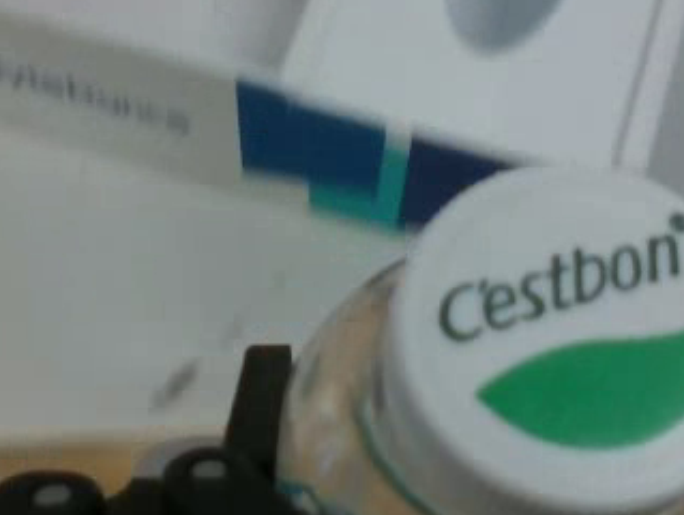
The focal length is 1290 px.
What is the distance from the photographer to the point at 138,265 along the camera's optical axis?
1.420ft

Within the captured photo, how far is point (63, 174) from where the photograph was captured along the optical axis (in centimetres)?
44.4

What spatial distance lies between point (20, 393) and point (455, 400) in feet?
1.00

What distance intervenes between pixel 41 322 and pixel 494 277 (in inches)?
12.15

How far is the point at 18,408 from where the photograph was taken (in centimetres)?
40.8

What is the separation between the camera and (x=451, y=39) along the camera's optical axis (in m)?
0.39

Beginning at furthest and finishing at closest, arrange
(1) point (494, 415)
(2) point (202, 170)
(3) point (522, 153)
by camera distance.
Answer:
(2) point (202, 170) → (3) point (522, 153) → (1) point (494, 415)

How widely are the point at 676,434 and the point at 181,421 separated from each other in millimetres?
295

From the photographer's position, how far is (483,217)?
0.14 meters

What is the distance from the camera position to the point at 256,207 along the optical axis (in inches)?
17.49

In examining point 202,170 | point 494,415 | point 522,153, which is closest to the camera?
point 494,415

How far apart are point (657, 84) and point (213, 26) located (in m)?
0.17

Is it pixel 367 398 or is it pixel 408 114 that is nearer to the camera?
pixel 367 398

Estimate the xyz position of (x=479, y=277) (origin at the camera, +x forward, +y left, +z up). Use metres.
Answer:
(0.135, -0.014, -0.002)

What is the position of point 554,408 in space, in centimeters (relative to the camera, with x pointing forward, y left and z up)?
(12.9, -2.1, -1.5)

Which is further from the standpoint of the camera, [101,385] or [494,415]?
[101,385]

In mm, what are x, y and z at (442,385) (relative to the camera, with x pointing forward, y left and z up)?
(129, -10, -13)

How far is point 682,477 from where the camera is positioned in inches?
5.02

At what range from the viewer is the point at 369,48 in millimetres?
384

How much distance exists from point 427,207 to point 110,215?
10.9cm

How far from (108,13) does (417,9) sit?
0.437 feet

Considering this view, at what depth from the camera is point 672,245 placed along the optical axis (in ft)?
0.45

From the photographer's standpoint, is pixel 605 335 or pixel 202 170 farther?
pixel 202 170
